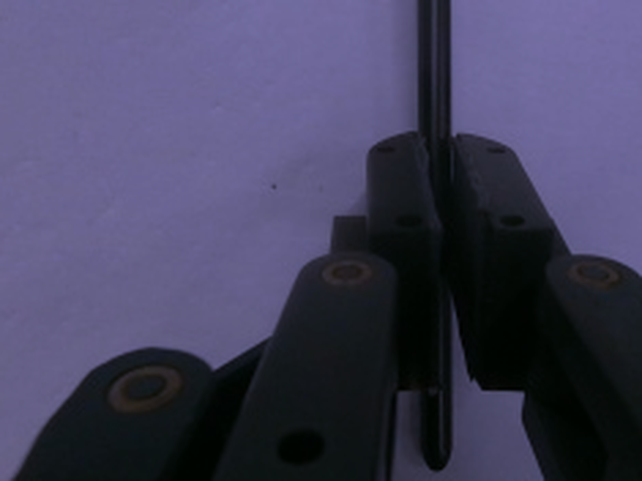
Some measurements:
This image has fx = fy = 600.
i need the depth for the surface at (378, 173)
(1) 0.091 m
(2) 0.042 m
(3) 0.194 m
1
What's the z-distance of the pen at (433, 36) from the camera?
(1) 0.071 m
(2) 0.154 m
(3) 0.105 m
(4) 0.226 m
3
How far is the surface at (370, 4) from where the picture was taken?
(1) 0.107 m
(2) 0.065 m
1
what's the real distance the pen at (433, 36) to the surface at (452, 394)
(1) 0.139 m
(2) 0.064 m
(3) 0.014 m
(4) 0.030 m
2
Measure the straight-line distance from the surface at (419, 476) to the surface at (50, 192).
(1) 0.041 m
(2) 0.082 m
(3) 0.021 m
2
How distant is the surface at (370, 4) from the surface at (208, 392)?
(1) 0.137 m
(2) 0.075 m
2
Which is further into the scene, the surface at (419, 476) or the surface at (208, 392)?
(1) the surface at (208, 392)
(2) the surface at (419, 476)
2
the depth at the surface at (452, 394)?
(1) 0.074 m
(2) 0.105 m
2
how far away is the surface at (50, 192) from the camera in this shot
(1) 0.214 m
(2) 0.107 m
2
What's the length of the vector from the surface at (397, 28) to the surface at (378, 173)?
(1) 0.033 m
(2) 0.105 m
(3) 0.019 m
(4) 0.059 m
1
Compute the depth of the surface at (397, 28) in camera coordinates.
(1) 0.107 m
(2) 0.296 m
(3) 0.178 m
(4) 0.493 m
1
